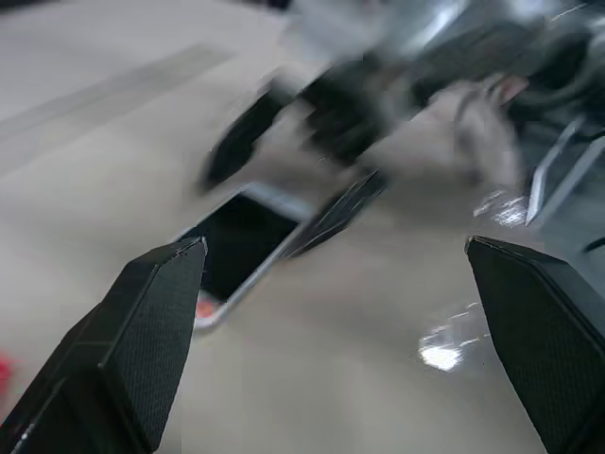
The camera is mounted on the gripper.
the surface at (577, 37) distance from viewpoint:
0.269m
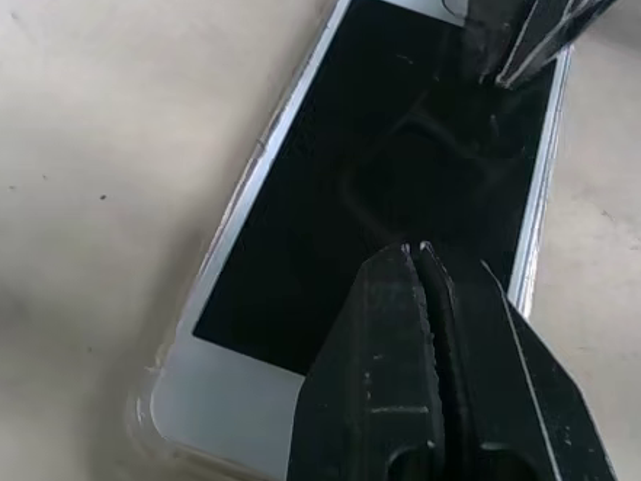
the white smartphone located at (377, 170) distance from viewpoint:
0.118m
